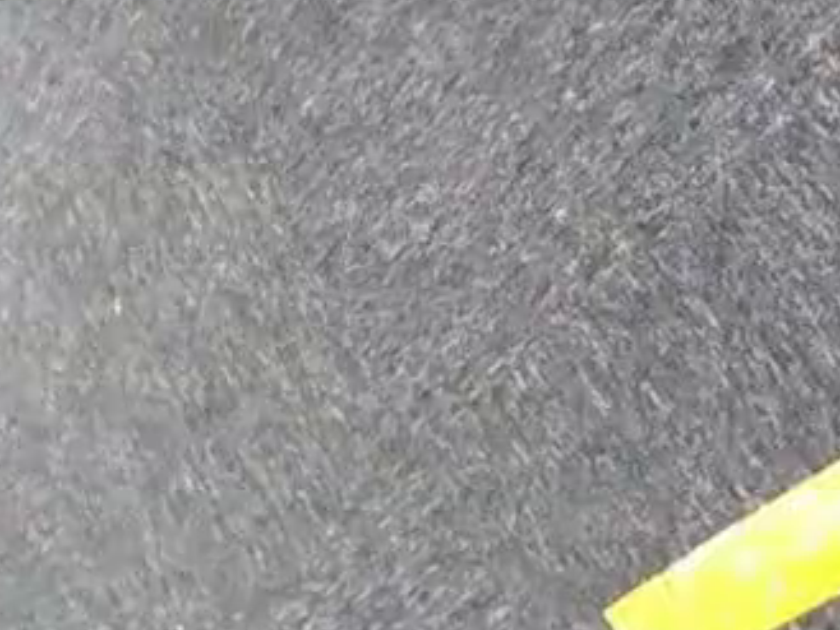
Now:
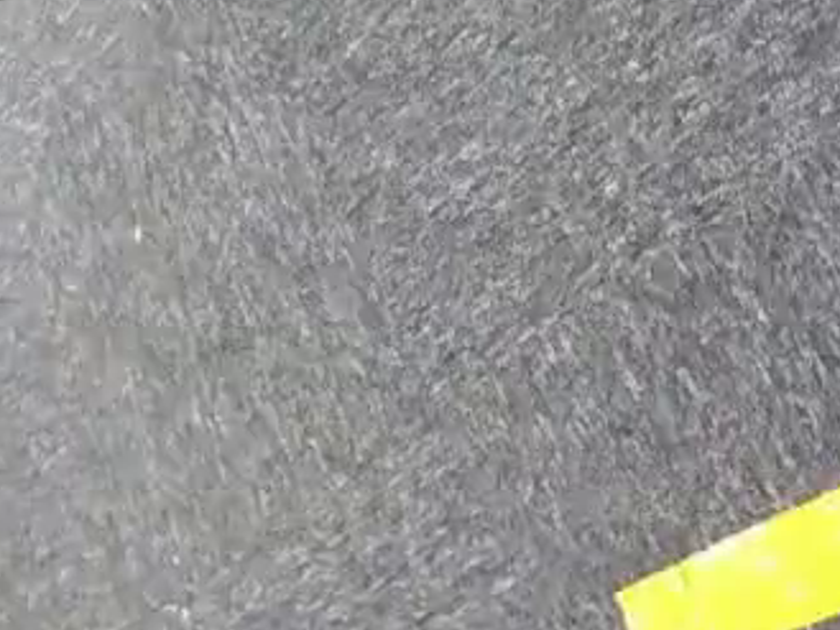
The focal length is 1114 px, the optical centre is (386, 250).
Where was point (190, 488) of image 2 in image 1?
[187, 554]
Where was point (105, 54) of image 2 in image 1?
[75, 136]
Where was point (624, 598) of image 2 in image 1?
[613, 614]
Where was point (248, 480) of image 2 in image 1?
[243, 540]
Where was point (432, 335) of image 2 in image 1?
[407, 375]
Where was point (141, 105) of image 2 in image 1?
[112, 181]
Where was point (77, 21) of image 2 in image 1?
[46, 107]
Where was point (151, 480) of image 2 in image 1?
[149, 551]
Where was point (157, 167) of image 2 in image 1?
[131, 240]
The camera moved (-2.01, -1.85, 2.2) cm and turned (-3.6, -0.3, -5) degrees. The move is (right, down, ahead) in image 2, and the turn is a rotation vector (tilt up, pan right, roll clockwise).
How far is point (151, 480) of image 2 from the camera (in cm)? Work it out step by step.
Match in image 1: (149, 551)
Lens distortion: small
With the camera's turn undone = (149, 551) rotated by (3.6, 0.3, 5) degrees = (136, 456)
Disparity in y = 456 − 480 = -24 px
Pixels from centre = 456 − 250 = 206 px
Depth = (focal length × move down − pixels from centre × move ahead) ÷ disparity = (1114 × (-1.85) − 206 × 2.2) ÷ (-24) = (-2060.9 − 453.2) ÷ (-24) = -2514.1 ÷ (-24) = 104.8 cm
